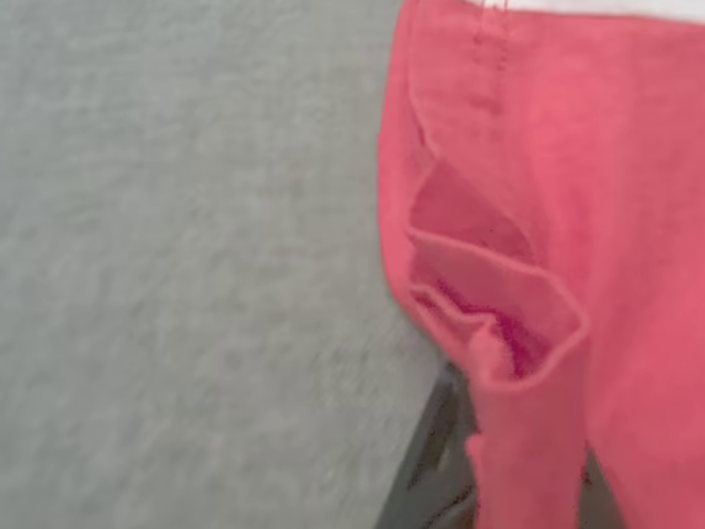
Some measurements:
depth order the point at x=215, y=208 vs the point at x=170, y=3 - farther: point at x=170, y=3
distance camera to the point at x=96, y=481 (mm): 99
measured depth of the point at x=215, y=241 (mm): 122
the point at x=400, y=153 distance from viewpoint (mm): 127
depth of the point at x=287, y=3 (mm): 164
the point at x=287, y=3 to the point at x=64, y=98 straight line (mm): 50
